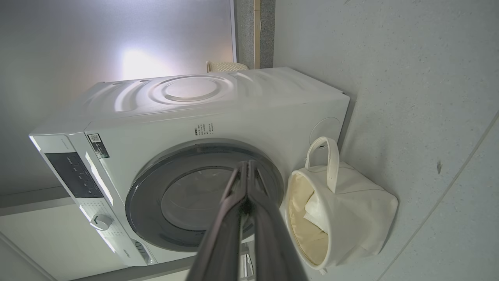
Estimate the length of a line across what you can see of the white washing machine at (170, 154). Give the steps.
Real span ~ 84.9 cm
Edge pixels: (79, 207), (306, 76)
Apparent span = sqrt((306 - 79)**2 + (207 - 76)**2) = 262 px
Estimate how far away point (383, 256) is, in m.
0.551
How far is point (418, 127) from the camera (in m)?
0.422
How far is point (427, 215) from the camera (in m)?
0.418
